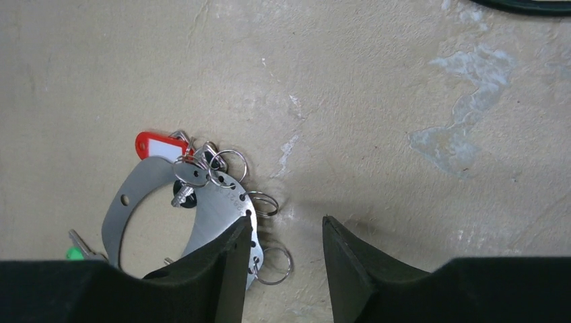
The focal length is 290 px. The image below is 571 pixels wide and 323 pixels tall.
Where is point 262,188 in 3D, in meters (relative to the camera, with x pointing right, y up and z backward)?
(-0.017, -0.014, -0.177)

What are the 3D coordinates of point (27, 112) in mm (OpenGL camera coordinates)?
(-219, 44, -240)

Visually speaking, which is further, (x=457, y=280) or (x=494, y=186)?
(x=494, y=186)

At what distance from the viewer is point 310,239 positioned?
0.565 ft

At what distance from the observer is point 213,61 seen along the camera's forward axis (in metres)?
0.174

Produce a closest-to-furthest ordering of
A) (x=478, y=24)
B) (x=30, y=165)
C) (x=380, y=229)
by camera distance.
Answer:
(x=478, y=24)
(x=380, y=229)
(x=30, y=165)

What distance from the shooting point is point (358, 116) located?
0.151 m

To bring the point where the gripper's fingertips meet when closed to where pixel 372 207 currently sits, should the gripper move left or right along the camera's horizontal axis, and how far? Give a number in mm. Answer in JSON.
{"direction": "right", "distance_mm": 46}

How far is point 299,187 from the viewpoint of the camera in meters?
0.169

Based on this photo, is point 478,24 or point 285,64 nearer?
point 478,24

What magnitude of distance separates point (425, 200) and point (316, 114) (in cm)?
7.1

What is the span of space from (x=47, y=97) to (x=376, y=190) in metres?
0.259

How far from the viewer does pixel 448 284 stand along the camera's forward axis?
35mm

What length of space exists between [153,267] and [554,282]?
242 mm

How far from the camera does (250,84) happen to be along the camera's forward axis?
0.168 meters

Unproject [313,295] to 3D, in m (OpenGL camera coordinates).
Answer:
(0.014, -0.080, -0.178)

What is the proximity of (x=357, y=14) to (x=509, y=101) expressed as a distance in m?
0.080

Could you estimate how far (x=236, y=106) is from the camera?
0.570 ft

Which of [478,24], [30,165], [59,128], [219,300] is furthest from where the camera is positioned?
[30,165]

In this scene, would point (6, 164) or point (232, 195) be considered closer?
point (232, 195)

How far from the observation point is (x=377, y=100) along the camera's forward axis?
146 millimetres

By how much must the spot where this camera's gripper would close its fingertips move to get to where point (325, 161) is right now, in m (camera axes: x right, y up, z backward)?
(0.021, 0.028, -0.013)

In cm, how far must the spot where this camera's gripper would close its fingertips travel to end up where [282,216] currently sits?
2.8

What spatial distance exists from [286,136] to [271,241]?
0.066 m

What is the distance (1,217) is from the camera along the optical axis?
0.282 meters

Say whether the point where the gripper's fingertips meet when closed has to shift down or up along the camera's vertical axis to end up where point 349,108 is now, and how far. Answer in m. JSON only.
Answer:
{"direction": "up", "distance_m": 0.056}

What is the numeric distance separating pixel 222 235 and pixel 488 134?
12.5cm
